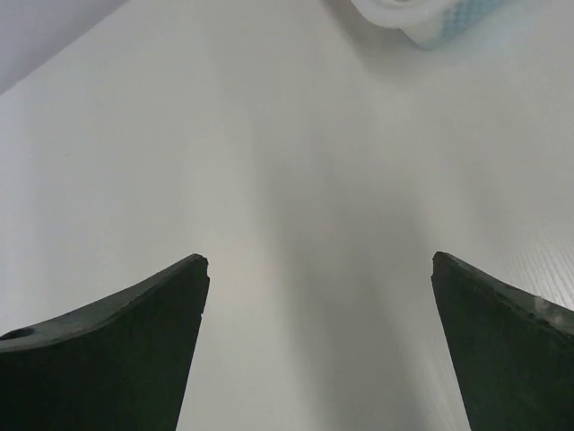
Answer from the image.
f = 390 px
how far behind the spot at pixel (127, 299), depth-wise, is the spot at pixel (32, 203) in mm? -> Depth difference is 477 mm.
how far behind the spot at pixel (415, 336), depth-wise, is the spot at pixel (109, 30) in mm? -> Depth difference is 267 mm.
How much distance separates the camera from the spot at pixel (410, 185) in mm? -> Close to 330 mm.
How far into the scene is the spot at pixel (505, 175), counting from the camera in mm? -> It's 295 mm away.
Can you tell how far the spot at pixel (481, 118) is from the camera in mm? -> It's roughly 311 mm from the lens.
Compute the norm of the vector from the spot at pixel (127, 299) to the spot at pixel (481, 118). (Unit: mm) -> Approximately 311 mm.
